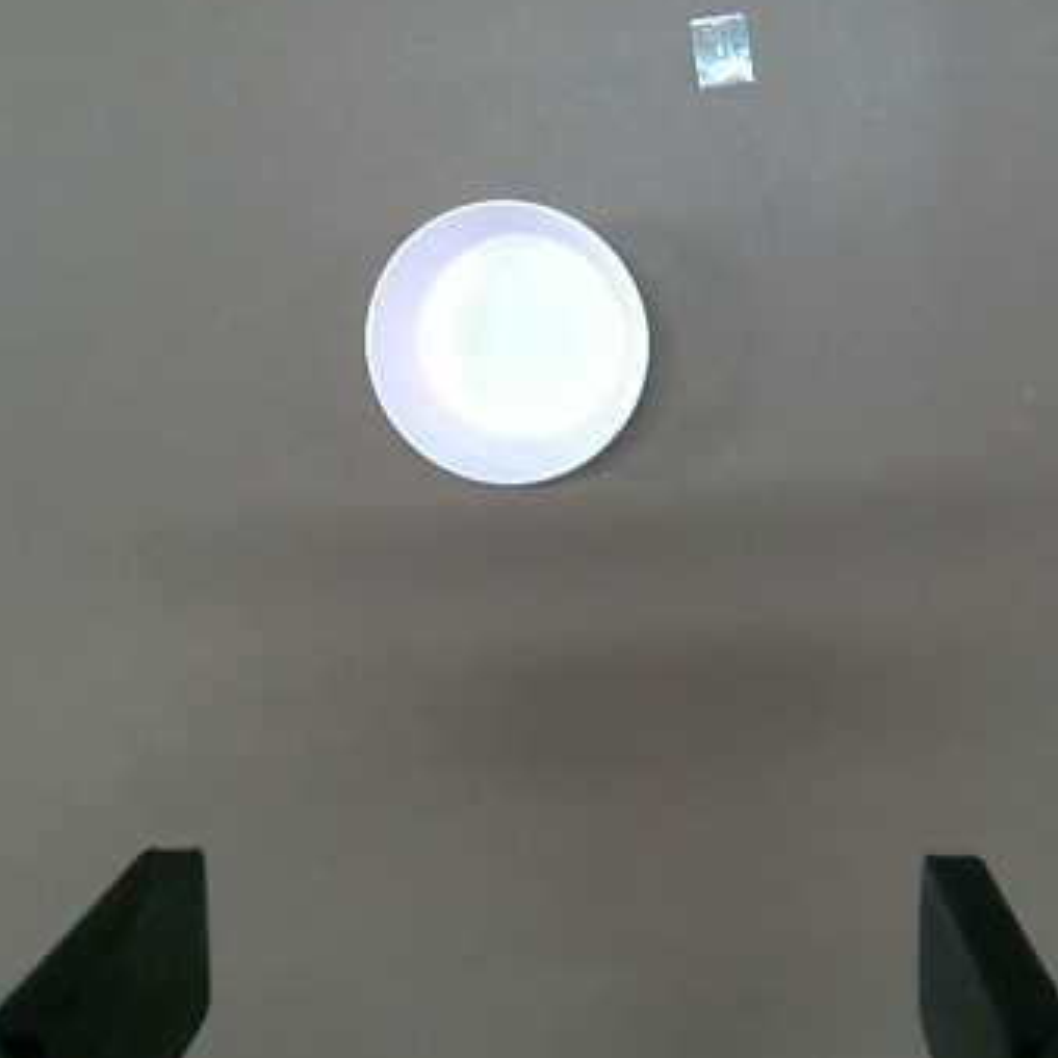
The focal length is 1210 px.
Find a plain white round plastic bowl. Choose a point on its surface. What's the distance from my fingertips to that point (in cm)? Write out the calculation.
Where the fingertips would meet: at (570, 876), depth: about 16.4 cm
Plain white round plastic bowl: at (507, 329), depth: about 54.7 cm
Ahead = object depth - fingertip depth = 54.7 - 16.4 = 38.3 cm
Right of the fingertips: about -5.3 cm
Down from the fingertips: about -10.3 cm
Distance = sqrt(ahead^2 + right^2 + down^2) = sqrt(38.3^2 + (-5.3)^2 + (-10.3)^2) = 40.0 cm
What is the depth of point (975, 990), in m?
0.12
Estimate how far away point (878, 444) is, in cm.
55.0
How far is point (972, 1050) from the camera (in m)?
0.12
